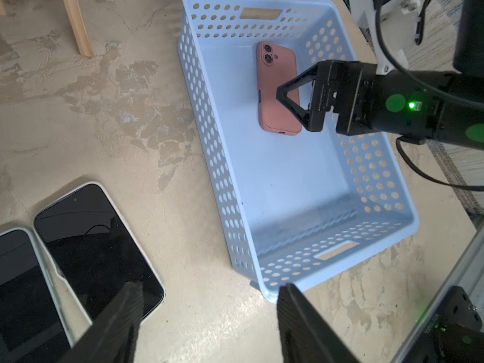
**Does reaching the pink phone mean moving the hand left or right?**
Right.

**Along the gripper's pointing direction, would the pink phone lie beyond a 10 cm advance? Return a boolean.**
True

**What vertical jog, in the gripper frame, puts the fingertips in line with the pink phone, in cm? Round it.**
Up 6 cm.

